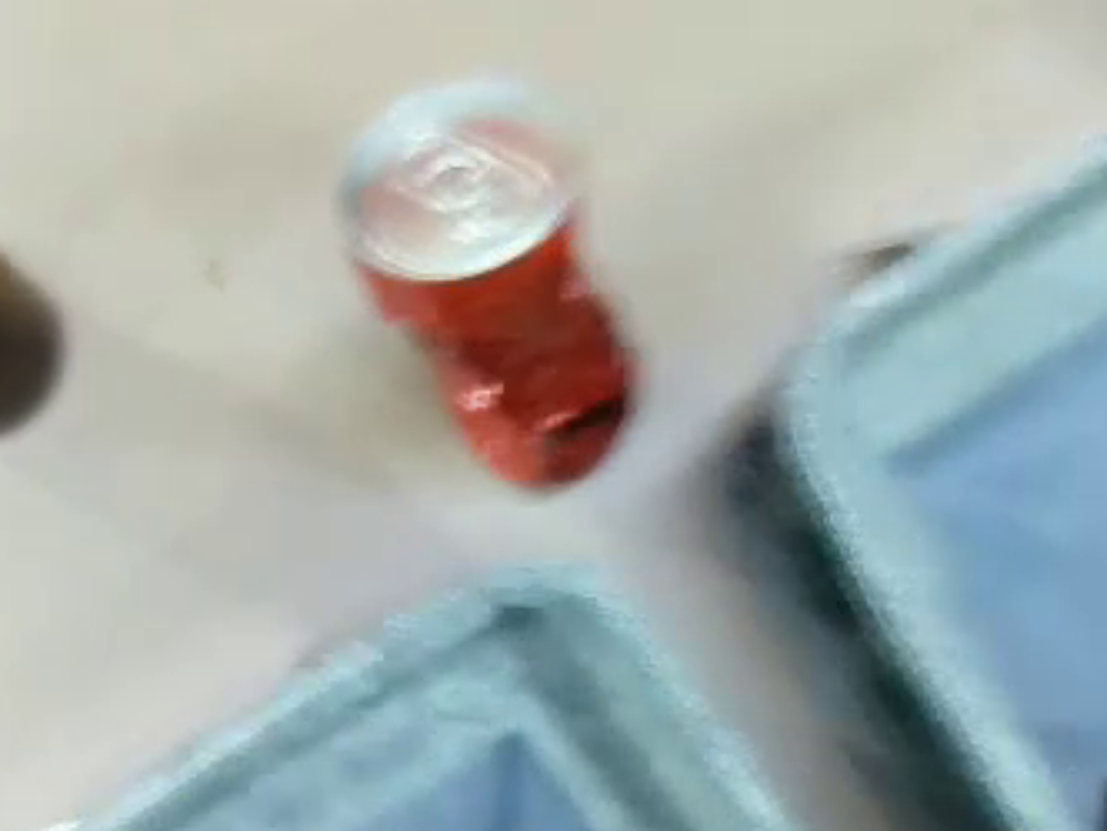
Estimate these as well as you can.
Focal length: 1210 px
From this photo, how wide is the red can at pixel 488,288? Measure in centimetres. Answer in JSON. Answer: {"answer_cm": 4.3}
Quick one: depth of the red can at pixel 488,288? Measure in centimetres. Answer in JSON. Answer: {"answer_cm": 24.3}
